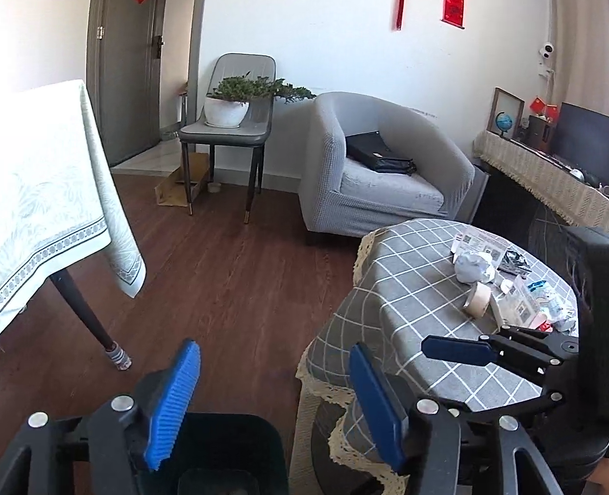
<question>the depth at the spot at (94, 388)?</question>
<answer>Roughly 59.8 centimeters from the viewpoint.</answer>
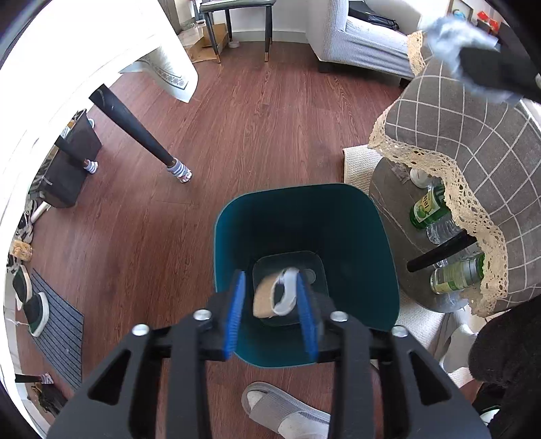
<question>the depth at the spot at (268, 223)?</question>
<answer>Roughly 36.4 centimeters from the viewpoint.</answer>
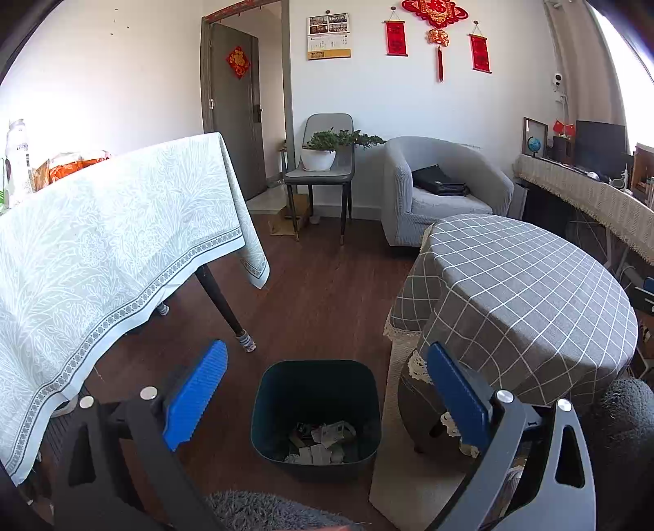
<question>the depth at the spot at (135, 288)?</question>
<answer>Roughly 33.5 centimeters from the viewpoint.</answer>
